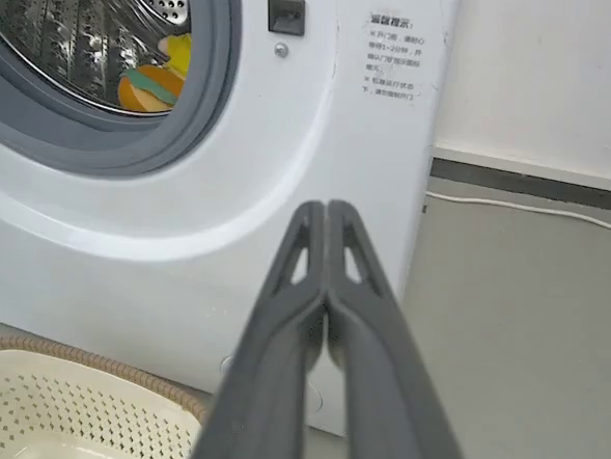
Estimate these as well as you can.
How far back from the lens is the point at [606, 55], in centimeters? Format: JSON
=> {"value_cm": 70.8}
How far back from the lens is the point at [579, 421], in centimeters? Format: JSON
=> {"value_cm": 61.7}
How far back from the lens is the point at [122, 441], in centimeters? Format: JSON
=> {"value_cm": 56.3}
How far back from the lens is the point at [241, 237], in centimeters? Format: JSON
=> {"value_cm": 40.0}
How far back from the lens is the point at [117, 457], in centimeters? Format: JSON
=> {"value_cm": 57.4}
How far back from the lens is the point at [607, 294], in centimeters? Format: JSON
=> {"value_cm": 74.8}
